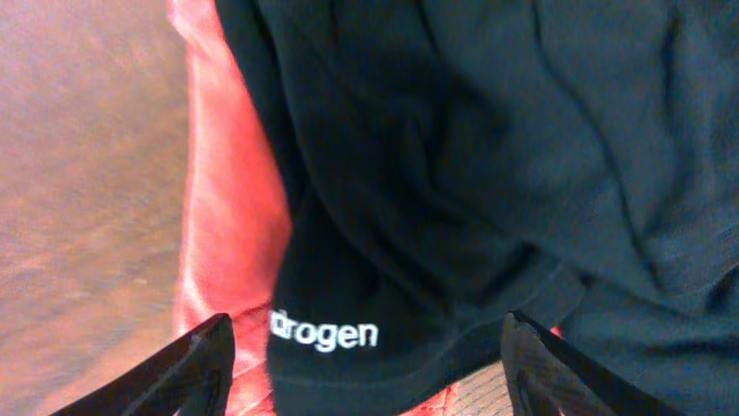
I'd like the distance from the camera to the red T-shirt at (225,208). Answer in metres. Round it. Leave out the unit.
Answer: 0.14
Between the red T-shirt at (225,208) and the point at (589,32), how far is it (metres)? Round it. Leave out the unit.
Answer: 0.16
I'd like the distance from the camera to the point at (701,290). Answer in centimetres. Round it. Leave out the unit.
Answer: 14
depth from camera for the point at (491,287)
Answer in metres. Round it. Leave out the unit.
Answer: 0.13
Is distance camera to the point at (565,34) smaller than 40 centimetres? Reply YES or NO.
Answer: YES
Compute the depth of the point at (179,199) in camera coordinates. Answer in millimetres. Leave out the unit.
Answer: 151
